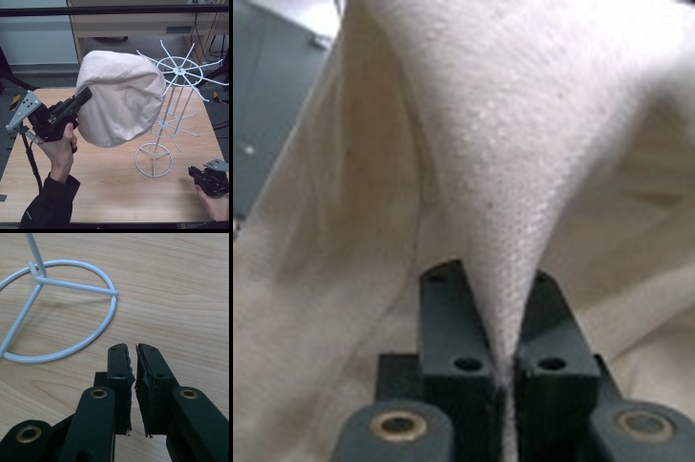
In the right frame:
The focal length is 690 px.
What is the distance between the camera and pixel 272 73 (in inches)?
184.04

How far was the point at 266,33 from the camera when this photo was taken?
4621 millimetres

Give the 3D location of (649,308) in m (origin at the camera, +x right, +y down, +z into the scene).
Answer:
(0.044, 0.019, 0.168)

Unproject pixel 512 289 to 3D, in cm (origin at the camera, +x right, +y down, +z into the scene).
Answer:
(0.7, 0.8, 9.4)

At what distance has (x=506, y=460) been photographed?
0.272 ft

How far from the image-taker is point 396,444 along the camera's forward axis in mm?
69

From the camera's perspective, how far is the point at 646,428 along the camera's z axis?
0.073 meters

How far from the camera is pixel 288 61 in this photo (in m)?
4.761

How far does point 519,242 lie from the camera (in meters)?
0.096

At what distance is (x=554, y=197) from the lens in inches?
3.89

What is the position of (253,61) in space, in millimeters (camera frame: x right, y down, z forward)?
(-1408, -1128, 4569)

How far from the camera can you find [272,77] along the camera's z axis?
15.347ft
